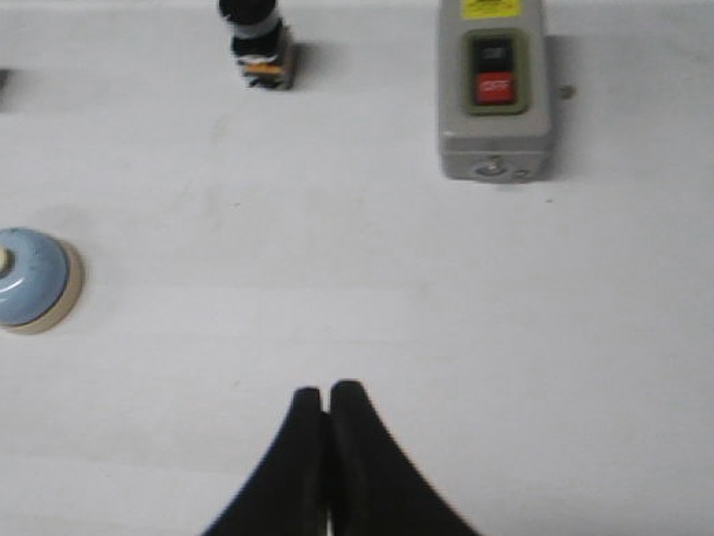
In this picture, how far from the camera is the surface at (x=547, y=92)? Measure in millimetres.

356 millimetres.

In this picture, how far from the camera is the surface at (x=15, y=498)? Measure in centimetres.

35.6 centimetres.

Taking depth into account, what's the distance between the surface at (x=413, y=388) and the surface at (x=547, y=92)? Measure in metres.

0.169 metres.

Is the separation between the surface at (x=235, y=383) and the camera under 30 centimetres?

Nope.

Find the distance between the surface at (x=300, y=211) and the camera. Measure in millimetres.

400 millimetres.

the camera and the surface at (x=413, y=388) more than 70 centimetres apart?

Nope.

